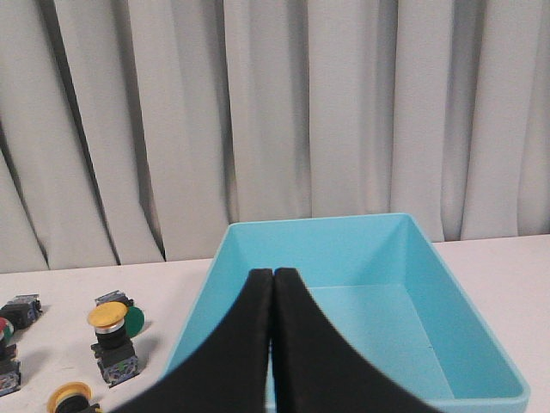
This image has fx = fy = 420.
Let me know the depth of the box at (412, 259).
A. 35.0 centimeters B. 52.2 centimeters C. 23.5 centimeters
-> B
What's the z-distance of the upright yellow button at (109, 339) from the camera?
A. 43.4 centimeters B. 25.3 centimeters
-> A
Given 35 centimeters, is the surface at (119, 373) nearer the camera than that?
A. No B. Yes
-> A
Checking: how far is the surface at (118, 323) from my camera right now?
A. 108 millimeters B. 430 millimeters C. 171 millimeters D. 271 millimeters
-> B
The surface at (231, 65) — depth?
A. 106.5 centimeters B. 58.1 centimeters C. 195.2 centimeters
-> B
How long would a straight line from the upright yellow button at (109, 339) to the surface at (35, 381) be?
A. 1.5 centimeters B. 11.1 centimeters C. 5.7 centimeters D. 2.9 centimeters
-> B
